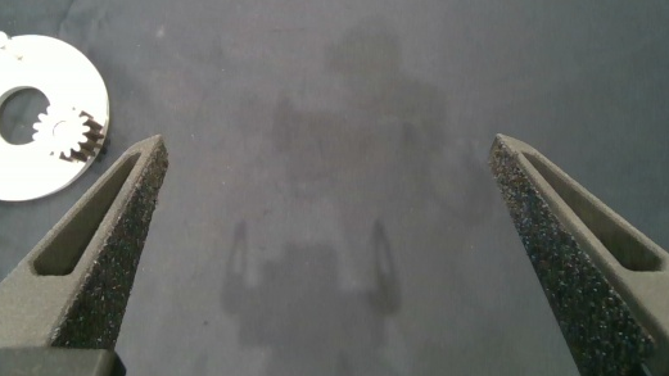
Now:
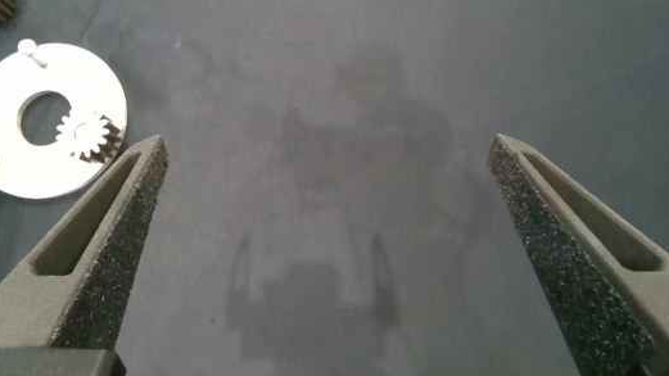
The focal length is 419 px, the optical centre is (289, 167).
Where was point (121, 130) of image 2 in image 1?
[103, 126]
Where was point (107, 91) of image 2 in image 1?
[86, 85]
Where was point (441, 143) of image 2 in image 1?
[439, 131]
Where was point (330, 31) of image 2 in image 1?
[321, 15]
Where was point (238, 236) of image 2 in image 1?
[230, 234]
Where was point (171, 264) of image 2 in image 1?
[161, 266]
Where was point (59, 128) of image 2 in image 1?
[36, 127]
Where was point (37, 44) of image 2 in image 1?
[10, 36]
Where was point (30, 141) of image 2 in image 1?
[7, 140]
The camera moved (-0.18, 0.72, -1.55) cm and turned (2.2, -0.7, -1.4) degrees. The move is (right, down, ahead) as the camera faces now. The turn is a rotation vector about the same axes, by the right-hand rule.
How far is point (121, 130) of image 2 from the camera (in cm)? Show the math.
In image 1: (103, 126)
Lens distortion: small
Corrected for the turn = (103, 126) rotated by (-2.2, 0.7, 1.4) degrees = (111, 138)
Disparity in x = 111 - 121 = -10 px
Pixels from centre = 111 - 289 = -178 px
Depth = (focal length * move right - pixels from centre * move ahead) / disparity = (419 * (-0.18) - (-178) * (-1.55)) / (-10) = (-75.42 - 275.9) / (-10) = -351.32 / (-10) = 35.1 cm
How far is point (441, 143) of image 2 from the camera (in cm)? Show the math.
In image 1: (439, 131)
Lens distortion: small
Corrected for the turn = (439, 131) rotated by (-2.2, 0.7, 1.4) degrees = (445, 151)
Disparity in y = 151 - 143 = 8 px, too small to triangulate
Estimated depth ≈ 34.6 cm
